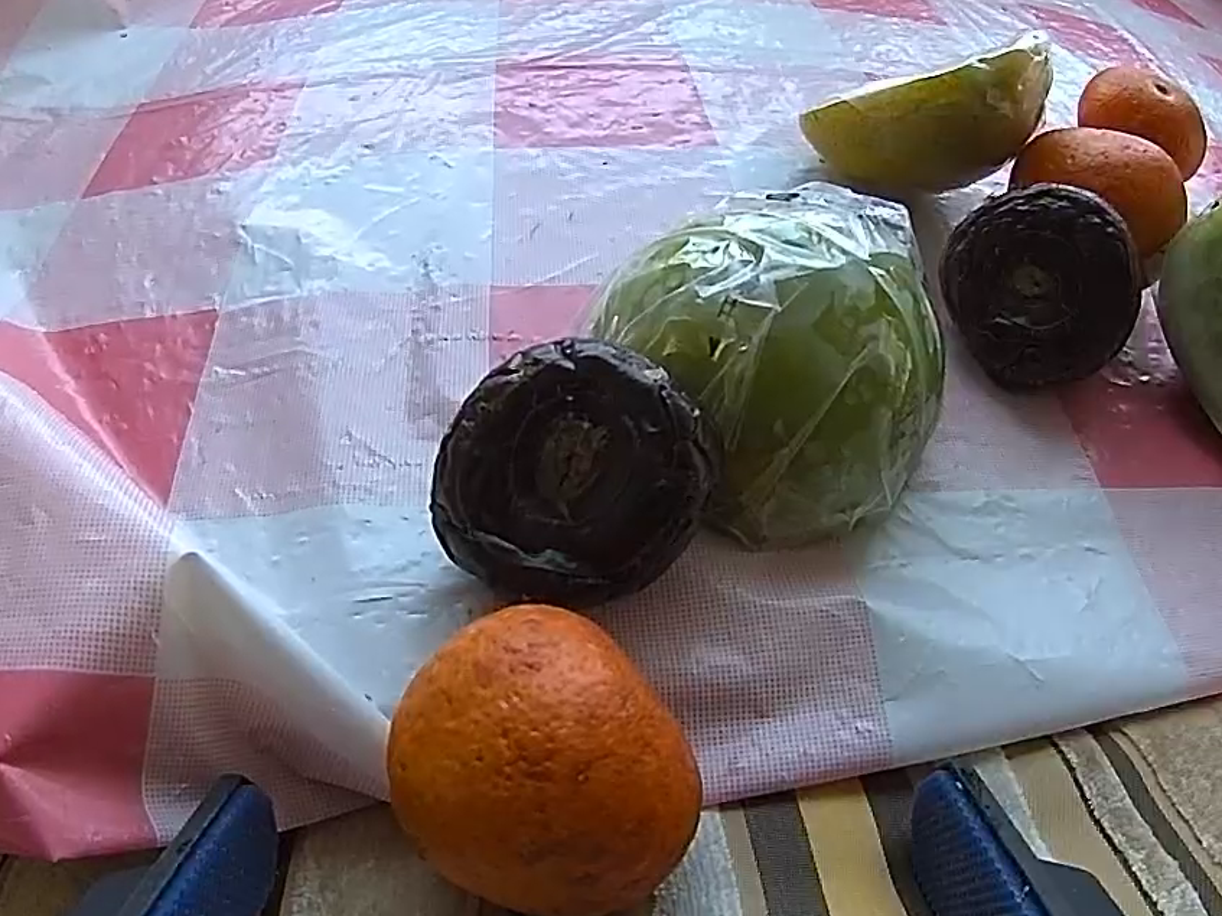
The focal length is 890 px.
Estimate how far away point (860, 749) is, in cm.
11.8
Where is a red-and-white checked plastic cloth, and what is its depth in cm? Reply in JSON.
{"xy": [215, 65], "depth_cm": 23.9}
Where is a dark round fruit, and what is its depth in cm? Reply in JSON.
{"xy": [576, 462], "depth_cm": 11.8}
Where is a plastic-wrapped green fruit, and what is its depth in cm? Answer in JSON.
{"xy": [785, 312], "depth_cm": 12.3}
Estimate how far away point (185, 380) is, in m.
0.158
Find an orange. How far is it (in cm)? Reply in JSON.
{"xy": [544, 781], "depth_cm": 8.8}
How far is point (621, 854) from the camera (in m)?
0.091
